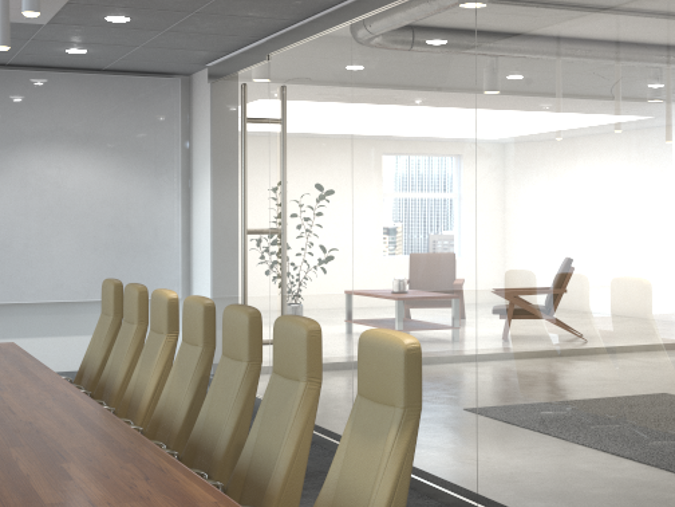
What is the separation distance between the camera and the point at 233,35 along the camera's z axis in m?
10.8

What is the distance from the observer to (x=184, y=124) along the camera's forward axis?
13.7 meters

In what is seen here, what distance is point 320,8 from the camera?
9380 mm

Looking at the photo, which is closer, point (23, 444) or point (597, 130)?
point (23, 444)

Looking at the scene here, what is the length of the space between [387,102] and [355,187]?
2.76 ft

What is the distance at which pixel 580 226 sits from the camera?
242 inches

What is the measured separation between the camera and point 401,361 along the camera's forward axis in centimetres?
420

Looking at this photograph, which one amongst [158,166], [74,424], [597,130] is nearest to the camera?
[74,424]

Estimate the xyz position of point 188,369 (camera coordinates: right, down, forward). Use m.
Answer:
(-0.80, 0.62, 6.50)

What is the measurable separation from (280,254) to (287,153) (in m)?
0.91

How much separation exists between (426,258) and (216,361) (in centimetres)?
522

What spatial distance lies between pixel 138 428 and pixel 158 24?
456 centimetres

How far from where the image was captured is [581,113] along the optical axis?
6126 mm

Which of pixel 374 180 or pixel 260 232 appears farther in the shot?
pixel 260 232

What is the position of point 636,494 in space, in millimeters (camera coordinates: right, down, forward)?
(1459, 1172, 5733)

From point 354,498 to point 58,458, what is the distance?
1.21 metres

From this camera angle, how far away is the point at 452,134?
7517 mm

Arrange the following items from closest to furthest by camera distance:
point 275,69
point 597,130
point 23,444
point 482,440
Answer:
point 23,444
point 597,130
point 482,440
point 275,69

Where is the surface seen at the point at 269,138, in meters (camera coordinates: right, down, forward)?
(-0.61, -1.05, 10.92)

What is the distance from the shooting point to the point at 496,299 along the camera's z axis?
7.01 m

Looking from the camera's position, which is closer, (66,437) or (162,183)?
(66,437)

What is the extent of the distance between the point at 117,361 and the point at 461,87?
2.92 meters

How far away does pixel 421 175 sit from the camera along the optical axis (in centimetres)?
795
